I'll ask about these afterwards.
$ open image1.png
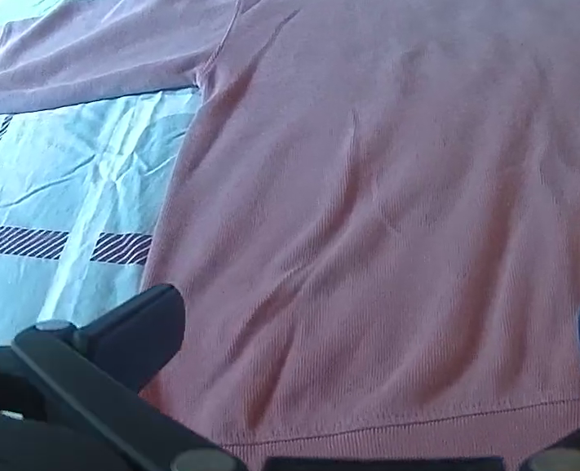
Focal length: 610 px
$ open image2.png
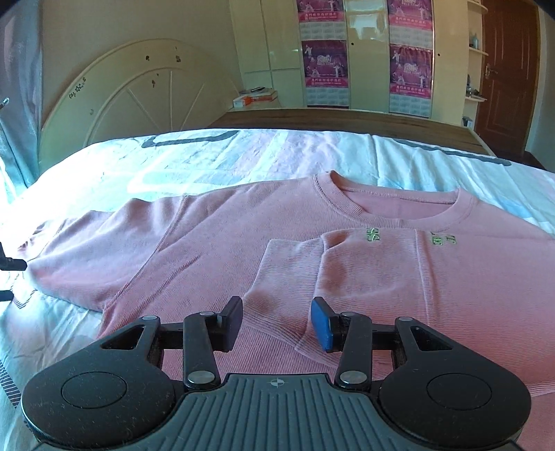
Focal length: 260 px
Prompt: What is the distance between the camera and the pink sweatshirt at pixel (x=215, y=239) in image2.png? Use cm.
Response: approx. 26.4cm

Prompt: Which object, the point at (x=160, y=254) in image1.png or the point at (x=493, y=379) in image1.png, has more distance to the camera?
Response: the point at (x=160, y=254) in image1.png

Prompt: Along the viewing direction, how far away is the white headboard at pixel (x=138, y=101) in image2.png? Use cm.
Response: approx. 106.0cm

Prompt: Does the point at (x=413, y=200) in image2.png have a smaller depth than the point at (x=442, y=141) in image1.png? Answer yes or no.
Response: yes

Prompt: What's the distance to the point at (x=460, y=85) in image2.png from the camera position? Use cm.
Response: approx. 155.3cm

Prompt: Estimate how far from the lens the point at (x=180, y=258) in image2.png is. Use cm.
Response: approx. 24.8cm

